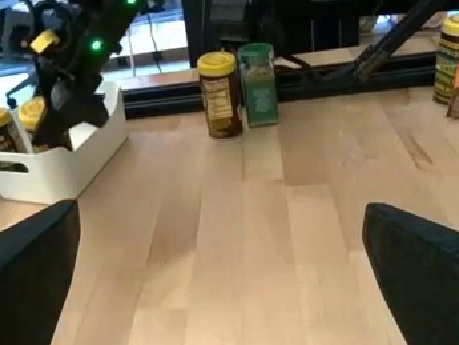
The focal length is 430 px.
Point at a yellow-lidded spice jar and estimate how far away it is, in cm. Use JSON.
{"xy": [216, 63], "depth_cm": 54.2}
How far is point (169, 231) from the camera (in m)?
0.453
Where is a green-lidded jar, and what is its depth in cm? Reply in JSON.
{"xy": [257, 51], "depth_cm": 54.7}
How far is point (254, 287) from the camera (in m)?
0.373
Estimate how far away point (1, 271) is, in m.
0.070
